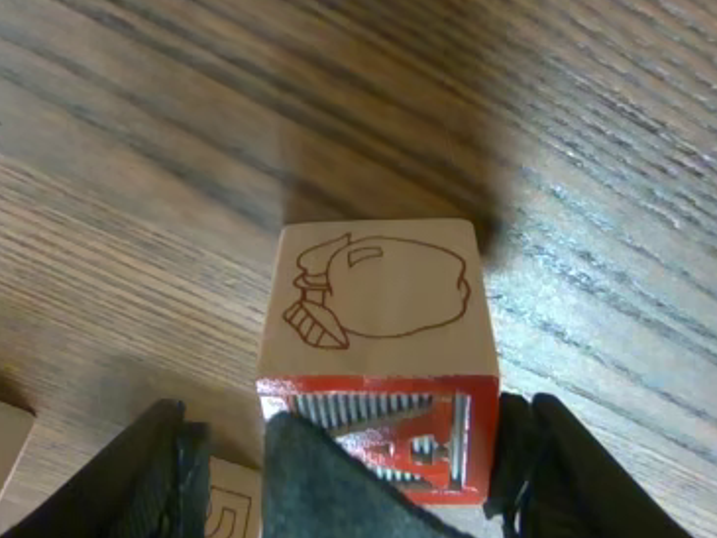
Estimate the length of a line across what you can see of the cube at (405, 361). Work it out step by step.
Real size ~ 2.9 cm
Opposite edges: (260, 361), (496, 361)
Size in pixels = 496 - 260 = 236 px
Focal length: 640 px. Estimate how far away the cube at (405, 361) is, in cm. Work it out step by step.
Distance from the camera = focal length * real size / size in pixels = 640 * 2.9 / 236 = 7.9 cm
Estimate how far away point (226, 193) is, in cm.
10.1
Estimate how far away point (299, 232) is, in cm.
10.1
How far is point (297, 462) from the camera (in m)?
0.078
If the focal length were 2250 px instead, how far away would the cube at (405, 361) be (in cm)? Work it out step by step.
Distance from the camera = focal length * real size / size in pixels = 2250 * 2.9 / 236 = 27.6 cm
